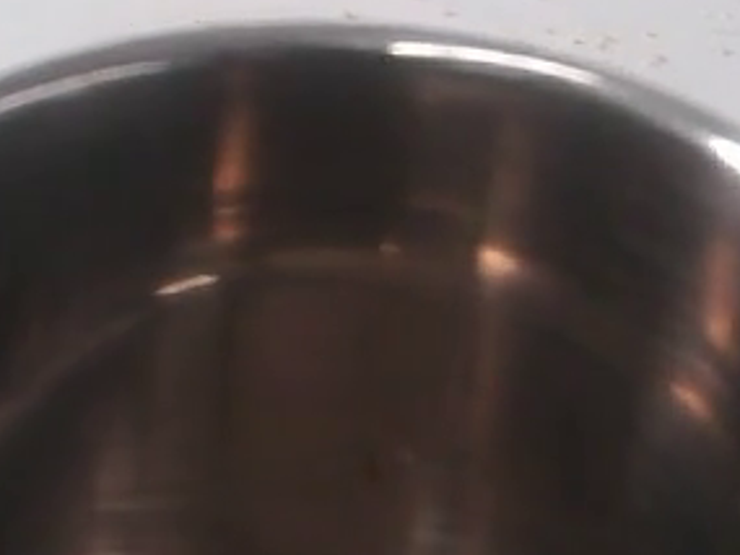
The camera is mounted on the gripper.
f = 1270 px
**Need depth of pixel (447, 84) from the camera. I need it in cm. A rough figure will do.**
11cm

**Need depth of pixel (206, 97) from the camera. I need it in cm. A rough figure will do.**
11cm

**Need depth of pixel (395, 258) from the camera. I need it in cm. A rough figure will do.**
12cm

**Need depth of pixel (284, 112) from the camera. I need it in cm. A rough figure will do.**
11cm

